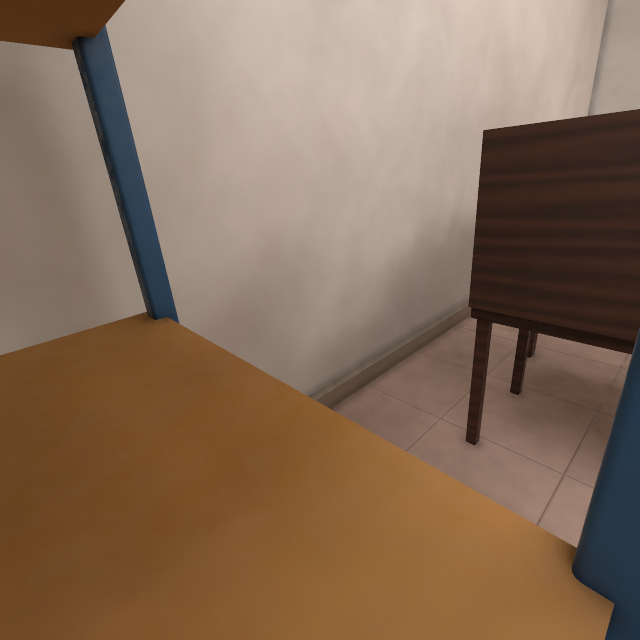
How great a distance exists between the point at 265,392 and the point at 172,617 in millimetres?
260

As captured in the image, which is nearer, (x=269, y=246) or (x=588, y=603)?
(x=588, y=603)

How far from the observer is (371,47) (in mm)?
1228

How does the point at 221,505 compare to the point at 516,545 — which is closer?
the point at 516,545

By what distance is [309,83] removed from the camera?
109.2 cm

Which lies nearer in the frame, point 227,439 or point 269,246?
point 227,439

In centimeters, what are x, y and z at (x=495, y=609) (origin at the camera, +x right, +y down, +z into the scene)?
(11.1, 18.3, 22.8)

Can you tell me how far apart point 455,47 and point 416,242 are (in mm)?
832

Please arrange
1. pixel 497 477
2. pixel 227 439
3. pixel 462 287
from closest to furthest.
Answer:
pixel 227 439 < pixel 497 477 < pixel 462 287

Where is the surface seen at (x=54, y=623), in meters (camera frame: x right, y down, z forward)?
(-0.177, 0.203, 0.241)

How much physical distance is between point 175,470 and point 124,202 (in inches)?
20.97

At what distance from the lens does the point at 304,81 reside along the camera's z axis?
1078 millimetres

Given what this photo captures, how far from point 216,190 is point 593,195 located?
87.8 cm

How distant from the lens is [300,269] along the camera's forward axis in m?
1.236

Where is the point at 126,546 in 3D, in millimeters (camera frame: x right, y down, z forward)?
(-155, 181, 288)

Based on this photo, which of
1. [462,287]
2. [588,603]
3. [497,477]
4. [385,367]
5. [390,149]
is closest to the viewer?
[588,603]

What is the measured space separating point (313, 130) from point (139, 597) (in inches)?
47.11

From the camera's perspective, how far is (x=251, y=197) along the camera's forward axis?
1045 mm

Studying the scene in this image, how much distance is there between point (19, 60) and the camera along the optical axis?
65.8 cm

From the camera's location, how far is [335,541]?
0.913 feet

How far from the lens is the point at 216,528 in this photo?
0.297 meters

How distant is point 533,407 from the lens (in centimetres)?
136.9

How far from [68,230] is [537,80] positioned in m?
2.664
